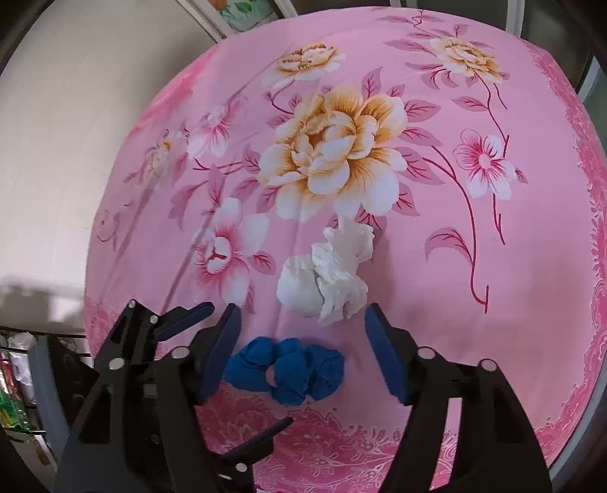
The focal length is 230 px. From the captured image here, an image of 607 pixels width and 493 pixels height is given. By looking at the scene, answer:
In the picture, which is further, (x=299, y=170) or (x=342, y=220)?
(x=299, y=170)

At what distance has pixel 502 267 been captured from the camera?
0.123 meters

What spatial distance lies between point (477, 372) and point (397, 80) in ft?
0.792

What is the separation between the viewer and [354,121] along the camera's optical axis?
0.598 ft

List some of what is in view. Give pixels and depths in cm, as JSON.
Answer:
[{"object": "pink cloth", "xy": [475, 266], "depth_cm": 13.2}, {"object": "white wad", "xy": [326, 273], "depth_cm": 13.2}]

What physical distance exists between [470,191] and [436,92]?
0.105 metres

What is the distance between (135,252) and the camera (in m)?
0.260

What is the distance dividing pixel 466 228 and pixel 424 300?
0.061 metres

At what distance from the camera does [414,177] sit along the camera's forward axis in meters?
0.159

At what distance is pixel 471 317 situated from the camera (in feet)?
0.414

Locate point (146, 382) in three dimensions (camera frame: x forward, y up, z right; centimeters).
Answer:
(6.3, -5.2, -6.0)

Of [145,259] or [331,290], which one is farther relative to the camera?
[145,259]

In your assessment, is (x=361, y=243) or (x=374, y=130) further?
(x=374, y=130)

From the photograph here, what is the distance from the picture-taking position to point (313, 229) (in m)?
0.180

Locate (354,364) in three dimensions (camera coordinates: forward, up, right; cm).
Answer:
(14.9, -8.5, 3.7)

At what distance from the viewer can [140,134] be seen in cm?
33.5

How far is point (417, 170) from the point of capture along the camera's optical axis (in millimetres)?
158

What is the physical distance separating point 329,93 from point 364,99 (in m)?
0.037
